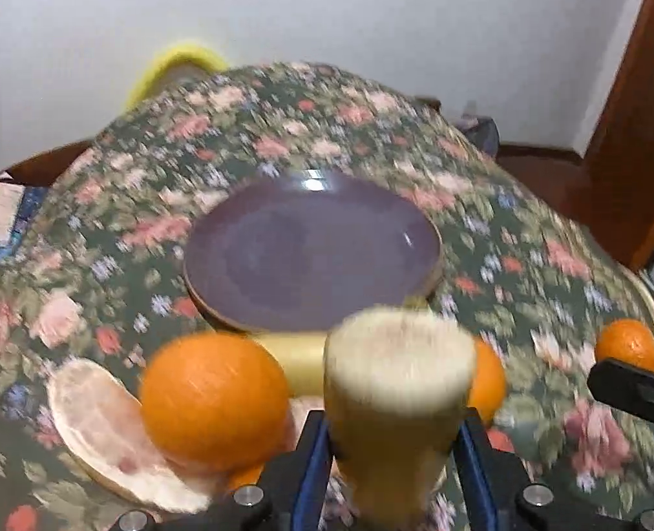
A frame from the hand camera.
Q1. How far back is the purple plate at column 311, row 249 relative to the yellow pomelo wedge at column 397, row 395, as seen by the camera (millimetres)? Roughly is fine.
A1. ~232 millimetres

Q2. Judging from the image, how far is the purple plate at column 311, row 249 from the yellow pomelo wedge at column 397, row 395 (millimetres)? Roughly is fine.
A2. ~237 millimetres

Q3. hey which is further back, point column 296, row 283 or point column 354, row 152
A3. Point column 354, row 152

